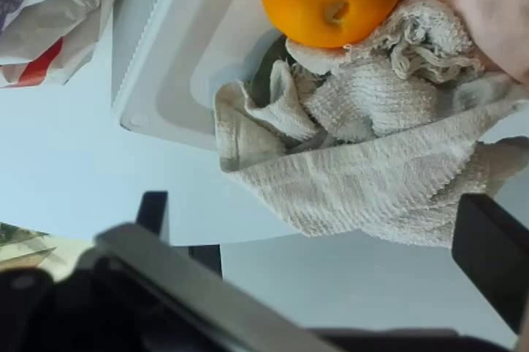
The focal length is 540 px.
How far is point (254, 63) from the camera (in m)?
0.378
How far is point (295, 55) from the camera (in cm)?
31.6
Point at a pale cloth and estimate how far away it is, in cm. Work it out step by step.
Pixel: (371, 177)
Edges: (283, 221), (465, 29)
Size in the image = √((465 − 283)² + (221 − 29)²) = 265 px
Physical size ≈ 16.8 cm
Distance from the camera = focal length × physical size / size in the image = 540 × 16.8 / 265 = 34.2 cm
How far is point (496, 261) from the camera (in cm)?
13.9
